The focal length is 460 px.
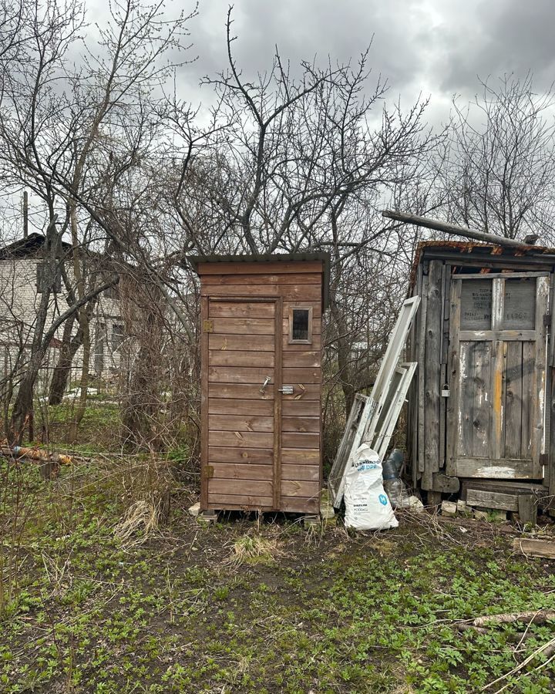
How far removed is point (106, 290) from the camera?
9141 mm

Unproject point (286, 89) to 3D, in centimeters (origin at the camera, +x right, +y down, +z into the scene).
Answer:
(15, -425, 755)

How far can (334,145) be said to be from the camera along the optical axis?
7.93 m

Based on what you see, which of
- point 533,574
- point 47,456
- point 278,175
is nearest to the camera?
point 533,574

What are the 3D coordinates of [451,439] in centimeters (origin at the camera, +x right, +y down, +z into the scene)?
(201, 107, 529)

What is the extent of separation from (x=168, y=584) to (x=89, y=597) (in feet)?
1.95

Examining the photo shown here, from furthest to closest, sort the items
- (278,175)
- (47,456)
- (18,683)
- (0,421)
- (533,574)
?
(278,175) > (0,421) > (47,456) > (533,574) > (18,683)

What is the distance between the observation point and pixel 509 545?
448 centimetres

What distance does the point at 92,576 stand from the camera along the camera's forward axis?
3834 millimetres

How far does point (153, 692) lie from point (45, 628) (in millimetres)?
1092

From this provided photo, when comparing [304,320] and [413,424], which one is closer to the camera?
[304,320]

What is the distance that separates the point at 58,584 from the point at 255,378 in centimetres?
251

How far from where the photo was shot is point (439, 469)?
5.34m

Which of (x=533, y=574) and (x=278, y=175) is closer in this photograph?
(x=533, y=574)

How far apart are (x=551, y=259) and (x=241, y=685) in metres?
5.07

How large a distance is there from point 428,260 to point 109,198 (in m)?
5.29

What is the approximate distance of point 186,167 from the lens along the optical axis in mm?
7125

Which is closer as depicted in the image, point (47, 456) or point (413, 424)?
point (47, 456)

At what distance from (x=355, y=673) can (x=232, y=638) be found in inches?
33.4

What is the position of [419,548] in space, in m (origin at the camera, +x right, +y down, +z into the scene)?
(1.36, 1.93, 4.39)

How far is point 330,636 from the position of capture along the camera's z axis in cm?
301

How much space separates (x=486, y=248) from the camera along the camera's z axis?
5.14 metres

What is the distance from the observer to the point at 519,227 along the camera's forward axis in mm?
10320
